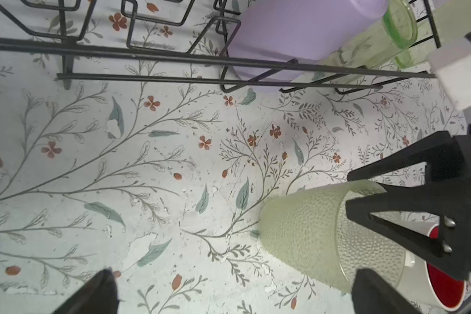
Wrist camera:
Prompt: Should someone who says the frosted tumbler at x=309, y=235 appears left of the gripper in the wrist camera view be corrected?
Response: Yes.

Prompt: If the screen darkens row by row starting at the top, which of the frosted tumbler at x=309, y=235 or the lilac tumbler at x=325, y=4 goes dark first?
Response: The lilac tumbler.

Prompt: Which side of the frame, right or left, is free of the frosted tumbler at x=309, y=235?
Response: Left.

